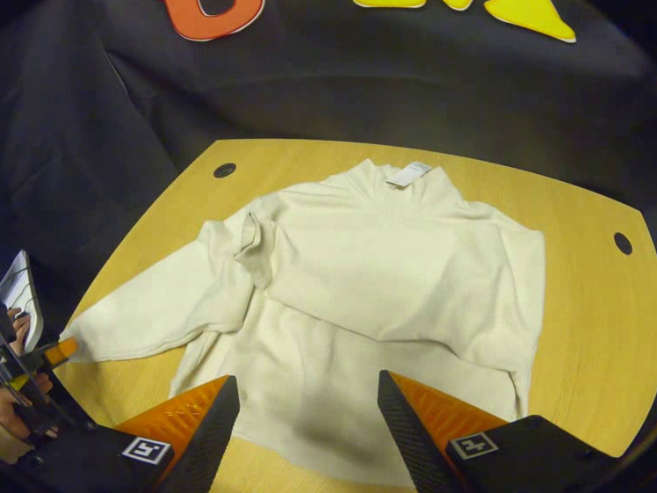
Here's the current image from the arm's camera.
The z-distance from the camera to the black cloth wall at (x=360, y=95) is 48cm.
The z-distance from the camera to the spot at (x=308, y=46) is 40cm.
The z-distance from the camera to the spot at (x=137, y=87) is 57cm.
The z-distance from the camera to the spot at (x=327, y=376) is 27cm.
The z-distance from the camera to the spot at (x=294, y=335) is 32cm.
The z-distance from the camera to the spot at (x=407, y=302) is 32cm.
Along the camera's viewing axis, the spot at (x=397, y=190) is 47cm out.
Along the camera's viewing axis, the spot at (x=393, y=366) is 28cm out.
